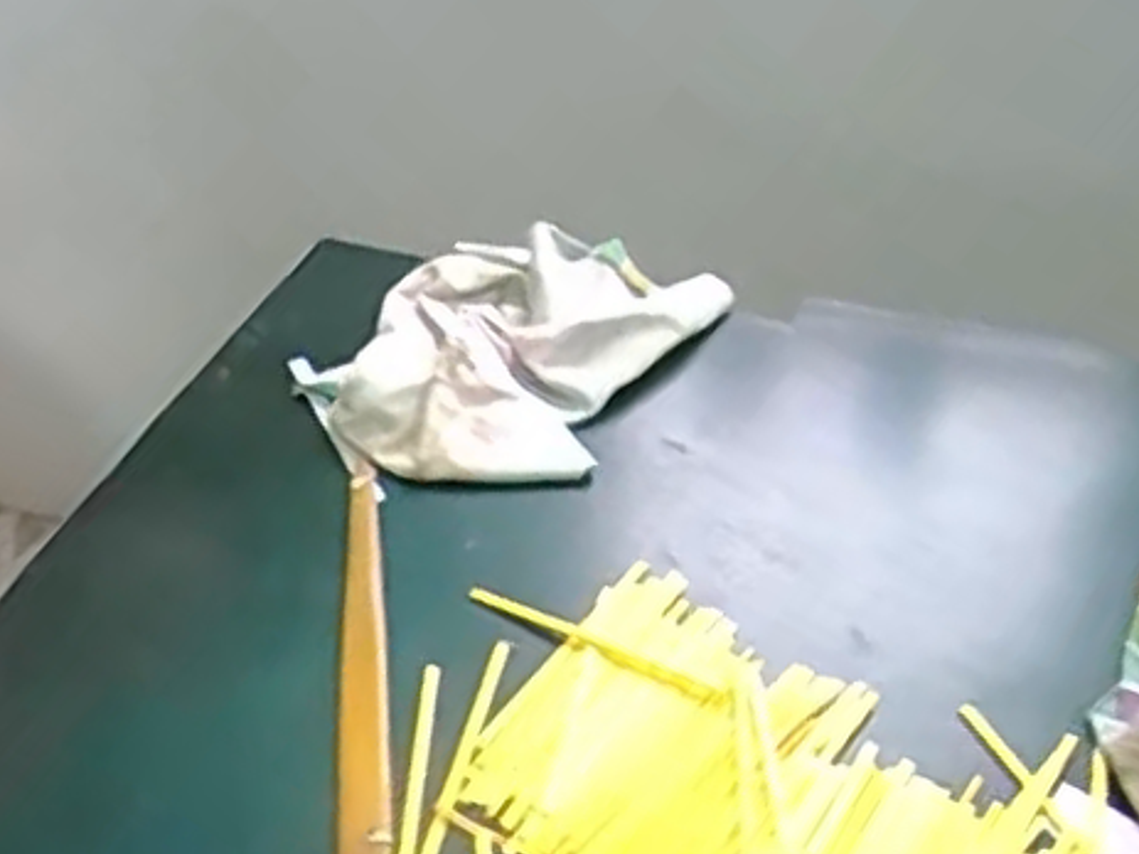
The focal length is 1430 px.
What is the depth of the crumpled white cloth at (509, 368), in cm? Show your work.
Endpoints: (290, 374), (731, 291)
Physical span ≈ 21.1 cm
Apparent span = √((731 - 290)² + (374 - 291)²) = 449 px
Distance from the camera = focal length · physical span / apparent span = 1430 · 21.1 / 449 = 67.2 cm
